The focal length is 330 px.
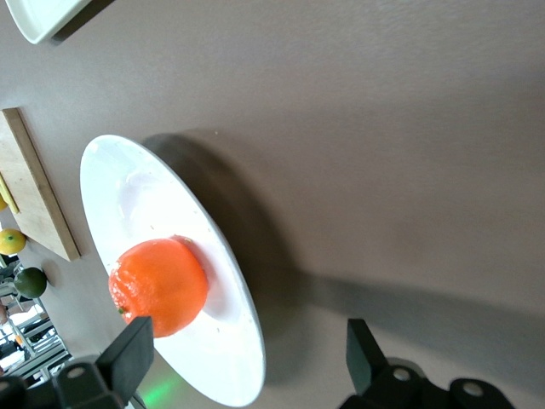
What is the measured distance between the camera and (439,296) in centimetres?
13.5

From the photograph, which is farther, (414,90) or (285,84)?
(285,84)

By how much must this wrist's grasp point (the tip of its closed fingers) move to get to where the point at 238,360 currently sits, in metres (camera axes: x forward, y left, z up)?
(0.074, 0.016, -0.052)

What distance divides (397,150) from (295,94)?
0.051 metres

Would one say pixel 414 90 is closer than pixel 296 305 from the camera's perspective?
Yes

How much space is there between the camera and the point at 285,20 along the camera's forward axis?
0.134m

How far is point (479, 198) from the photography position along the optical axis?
11.2 centimetres

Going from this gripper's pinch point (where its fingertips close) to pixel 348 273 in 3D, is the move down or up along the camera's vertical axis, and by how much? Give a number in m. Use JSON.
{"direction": "up", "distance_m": 0.027}

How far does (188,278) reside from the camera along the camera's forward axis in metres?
0.229

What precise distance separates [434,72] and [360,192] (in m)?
0.054

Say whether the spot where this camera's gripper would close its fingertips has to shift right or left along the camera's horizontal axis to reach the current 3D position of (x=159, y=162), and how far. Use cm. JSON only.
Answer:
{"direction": "left", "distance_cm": 5.0}

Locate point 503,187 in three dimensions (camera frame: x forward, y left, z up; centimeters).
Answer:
(10.6, -7.4, 0.6)

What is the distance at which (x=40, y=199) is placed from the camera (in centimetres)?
48.0

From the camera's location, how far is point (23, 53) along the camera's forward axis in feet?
1.123

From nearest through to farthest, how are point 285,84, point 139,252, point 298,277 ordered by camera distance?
point 285,84
point 298,277
point 139,252

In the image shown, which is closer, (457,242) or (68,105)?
(457,242)

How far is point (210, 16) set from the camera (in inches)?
6.28

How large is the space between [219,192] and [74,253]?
41.5cm

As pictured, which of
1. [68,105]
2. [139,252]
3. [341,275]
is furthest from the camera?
[68,105]

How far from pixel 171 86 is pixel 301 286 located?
0.469 ft

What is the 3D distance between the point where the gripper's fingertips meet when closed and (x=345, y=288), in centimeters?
5.0

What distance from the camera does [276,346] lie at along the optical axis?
0.233 metres

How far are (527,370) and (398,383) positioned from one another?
63 millimetres

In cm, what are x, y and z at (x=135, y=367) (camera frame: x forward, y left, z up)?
(13.1, 5.6, -6.5)

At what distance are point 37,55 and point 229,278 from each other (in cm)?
29.5

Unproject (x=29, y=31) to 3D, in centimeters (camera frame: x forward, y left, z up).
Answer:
(28.3, 21.3, 15.1)

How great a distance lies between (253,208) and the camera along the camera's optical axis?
0.192 metres
